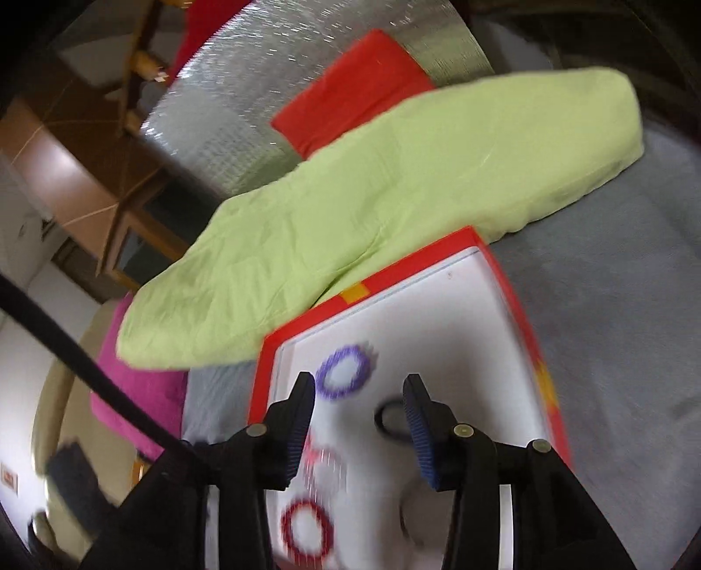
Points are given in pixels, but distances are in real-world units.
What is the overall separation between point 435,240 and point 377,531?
23.0cm

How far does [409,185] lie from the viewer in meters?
0.234

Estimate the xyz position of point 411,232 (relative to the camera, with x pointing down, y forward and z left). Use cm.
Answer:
(-6.6, 22.4, -4.9)

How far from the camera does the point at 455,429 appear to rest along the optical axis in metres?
0.080

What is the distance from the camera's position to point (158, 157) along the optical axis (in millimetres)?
632

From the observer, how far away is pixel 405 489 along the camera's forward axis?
0.481ft

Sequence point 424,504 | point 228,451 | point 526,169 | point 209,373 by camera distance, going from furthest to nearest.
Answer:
point 209,373
point 526,169
point 424,504
point 228,451

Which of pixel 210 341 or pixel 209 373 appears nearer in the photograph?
pixel 210 341

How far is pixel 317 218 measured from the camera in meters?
0.268

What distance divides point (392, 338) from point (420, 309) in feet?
0.111

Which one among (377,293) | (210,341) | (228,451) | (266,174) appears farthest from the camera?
(266,174)

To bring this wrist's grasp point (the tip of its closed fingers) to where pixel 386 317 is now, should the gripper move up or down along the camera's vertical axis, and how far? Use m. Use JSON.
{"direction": "up", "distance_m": 0.029}

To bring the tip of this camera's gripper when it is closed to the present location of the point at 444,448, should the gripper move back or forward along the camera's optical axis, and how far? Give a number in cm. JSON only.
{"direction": "back", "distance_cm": 5.5}

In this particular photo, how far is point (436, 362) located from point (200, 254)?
497 millimetres

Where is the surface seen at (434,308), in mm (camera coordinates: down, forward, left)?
(-1, 214, -65)

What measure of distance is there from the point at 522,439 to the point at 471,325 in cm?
9.2

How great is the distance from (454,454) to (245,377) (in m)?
0.340

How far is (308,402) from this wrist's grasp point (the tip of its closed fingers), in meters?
0.033

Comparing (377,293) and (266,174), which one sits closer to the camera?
(377,293)

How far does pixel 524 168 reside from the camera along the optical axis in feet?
0.540

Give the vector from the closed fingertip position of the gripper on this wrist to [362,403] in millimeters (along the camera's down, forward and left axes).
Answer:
(39, 79, -4)

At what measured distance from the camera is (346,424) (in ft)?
0.677

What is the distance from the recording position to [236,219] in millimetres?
476

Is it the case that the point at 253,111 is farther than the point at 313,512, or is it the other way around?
the point at 253,111

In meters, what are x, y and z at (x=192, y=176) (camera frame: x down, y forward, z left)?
(-0.458, 0.719, 0.560)

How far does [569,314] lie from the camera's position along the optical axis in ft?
0.470

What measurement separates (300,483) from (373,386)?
0.367ft
